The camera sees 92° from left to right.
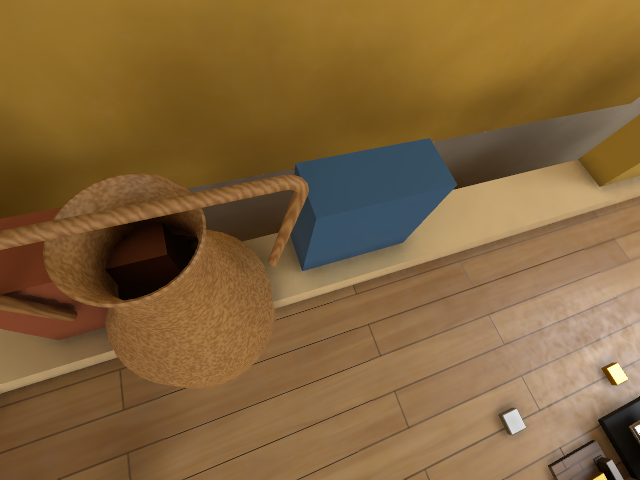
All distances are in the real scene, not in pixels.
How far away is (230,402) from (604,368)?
1061 mm

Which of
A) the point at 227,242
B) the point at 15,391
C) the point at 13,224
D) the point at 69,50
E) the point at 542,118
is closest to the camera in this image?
the point at 13,224

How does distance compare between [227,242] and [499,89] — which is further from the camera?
[499,89]

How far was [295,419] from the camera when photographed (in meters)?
0.75

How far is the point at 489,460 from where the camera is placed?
773 millimetres

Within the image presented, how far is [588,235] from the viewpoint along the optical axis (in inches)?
44.05

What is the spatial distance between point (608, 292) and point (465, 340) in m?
0.57

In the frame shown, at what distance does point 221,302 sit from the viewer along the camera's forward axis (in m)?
0.39

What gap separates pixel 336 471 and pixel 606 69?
1.75 m

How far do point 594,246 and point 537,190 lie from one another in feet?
1.92

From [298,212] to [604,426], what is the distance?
1081 millimetres

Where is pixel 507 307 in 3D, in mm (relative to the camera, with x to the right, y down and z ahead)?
(580, 209, 955)

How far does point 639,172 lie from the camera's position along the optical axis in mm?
791

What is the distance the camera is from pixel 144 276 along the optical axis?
0.38 m

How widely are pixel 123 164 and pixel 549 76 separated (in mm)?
1501

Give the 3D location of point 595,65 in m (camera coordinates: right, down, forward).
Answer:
(1.069, -0.677, 1.198)

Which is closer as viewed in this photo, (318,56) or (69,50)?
(69,50)

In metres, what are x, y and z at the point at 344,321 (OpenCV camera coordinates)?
(0.069, 0.229, 0.867)

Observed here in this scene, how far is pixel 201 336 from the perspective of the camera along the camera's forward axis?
387 mm

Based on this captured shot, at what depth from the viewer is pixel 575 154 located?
2215mm

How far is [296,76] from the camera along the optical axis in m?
0.80

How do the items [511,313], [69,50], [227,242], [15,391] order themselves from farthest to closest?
[511,313] > [15,391] > [69,50] > [227,242]

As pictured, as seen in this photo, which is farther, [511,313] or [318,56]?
[511,313]
